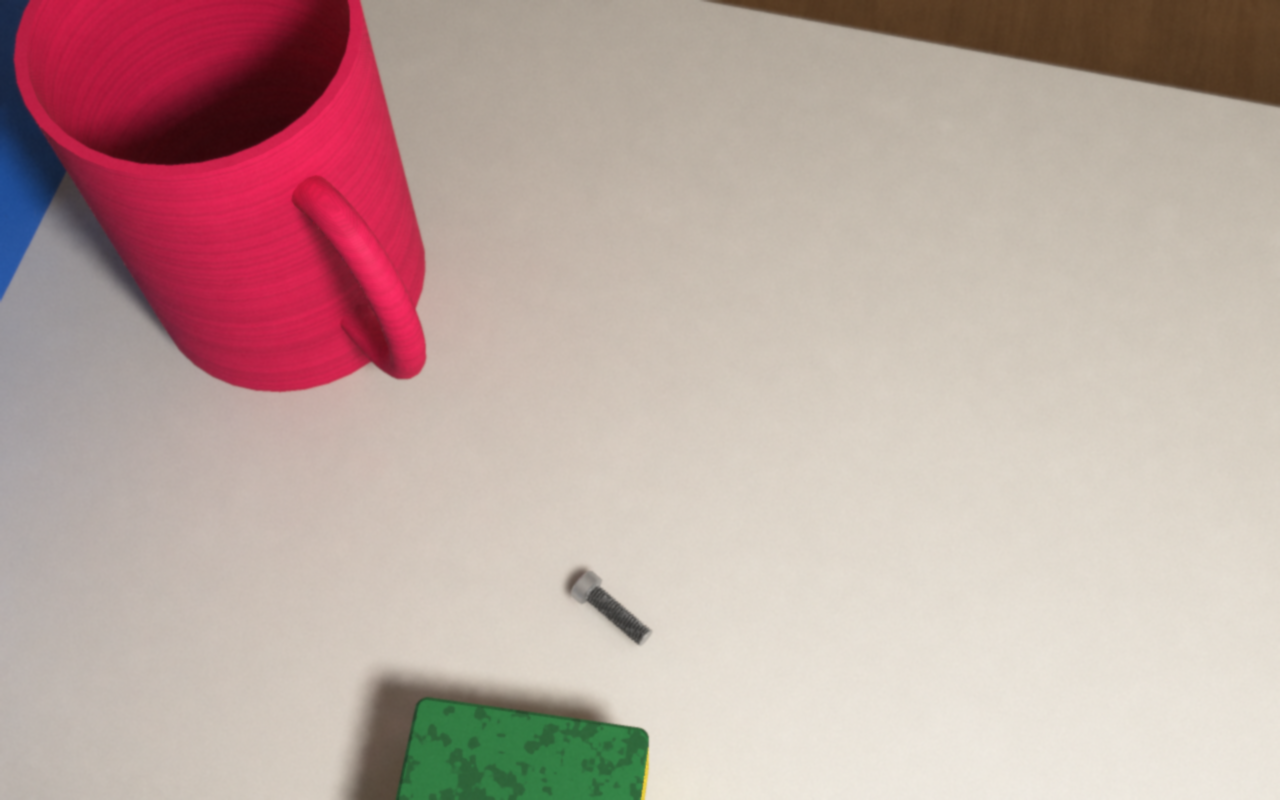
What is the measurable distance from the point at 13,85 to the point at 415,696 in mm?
220

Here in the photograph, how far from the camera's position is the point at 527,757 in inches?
13.90

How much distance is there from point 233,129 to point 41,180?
0.220 feet

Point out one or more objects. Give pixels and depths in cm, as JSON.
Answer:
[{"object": "bolt", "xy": [609, 607], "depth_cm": 40.4}]

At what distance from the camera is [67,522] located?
1.388 ft

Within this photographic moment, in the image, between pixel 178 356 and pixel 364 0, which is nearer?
pixel 178 356

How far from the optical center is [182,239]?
1.191 ft

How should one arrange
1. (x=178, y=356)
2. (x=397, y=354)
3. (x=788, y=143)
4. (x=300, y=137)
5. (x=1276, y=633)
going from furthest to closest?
1. (x=788, y=143)
2. (x=178, y=356)
3. (x=1276, y=633)
4. (x=397, y=354)
5. (x=300, y=137)

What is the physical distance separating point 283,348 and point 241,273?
4.2 centimetres

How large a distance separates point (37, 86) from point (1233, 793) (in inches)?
14.12

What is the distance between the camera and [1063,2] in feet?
4.44

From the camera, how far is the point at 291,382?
17.17 inches

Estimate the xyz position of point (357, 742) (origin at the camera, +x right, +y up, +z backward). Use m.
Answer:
(-0.077, -0.093, -0.395)

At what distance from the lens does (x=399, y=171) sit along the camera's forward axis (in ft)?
1.35

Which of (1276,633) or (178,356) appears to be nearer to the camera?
(1276,633)

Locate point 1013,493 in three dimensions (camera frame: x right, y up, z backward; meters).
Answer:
(0.110, -0.027, -0.426)

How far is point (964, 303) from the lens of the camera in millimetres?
454

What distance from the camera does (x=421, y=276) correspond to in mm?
453
